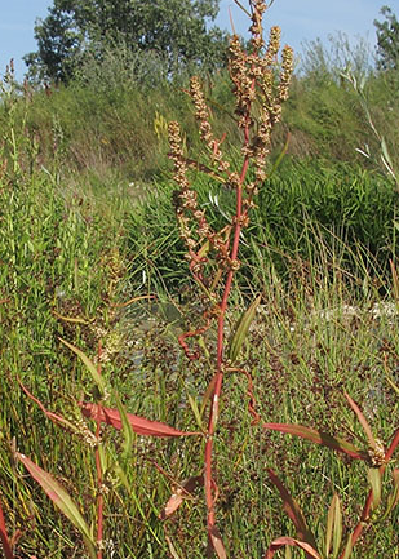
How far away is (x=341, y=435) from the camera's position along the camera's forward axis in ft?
8.55

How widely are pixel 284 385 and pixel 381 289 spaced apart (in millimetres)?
2645

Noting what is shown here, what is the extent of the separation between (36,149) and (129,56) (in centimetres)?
1425

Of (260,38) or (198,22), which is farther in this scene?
(198,22)

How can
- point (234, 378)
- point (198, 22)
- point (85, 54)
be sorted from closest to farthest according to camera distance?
point (234, 378) → point (85, 54) → point (198, 22)

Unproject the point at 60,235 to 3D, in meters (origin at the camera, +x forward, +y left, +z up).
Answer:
(3.77, 0.51, 0.16)

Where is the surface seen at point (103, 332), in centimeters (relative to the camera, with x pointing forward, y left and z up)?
(144, 13, -7)

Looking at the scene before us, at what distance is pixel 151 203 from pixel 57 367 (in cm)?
568

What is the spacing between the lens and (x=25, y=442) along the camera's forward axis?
284 cm

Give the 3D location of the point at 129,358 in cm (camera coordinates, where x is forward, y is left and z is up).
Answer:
(346, 24, -27)

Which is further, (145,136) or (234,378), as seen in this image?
(145,136)

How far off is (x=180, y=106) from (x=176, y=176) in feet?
44.5

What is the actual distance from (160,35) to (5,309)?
98.7ft

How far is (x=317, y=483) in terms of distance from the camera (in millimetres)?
2323

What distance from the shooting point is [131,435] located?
1419mm

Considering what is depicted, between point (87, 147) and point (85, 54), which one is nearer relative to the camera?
point (87, 147)

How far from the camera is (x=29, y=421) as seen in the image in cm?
284

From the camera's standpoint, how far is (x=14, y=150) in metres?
3.81

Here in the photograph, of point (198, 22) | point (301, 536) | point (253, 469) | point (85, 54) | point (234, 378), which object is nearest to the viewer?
point (301, 536)

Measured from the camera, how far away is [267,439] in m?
2.49

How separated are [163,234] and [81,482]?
551cm

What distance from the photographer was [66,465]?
276cm

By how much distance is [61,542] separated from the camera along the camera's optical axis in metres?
2.51
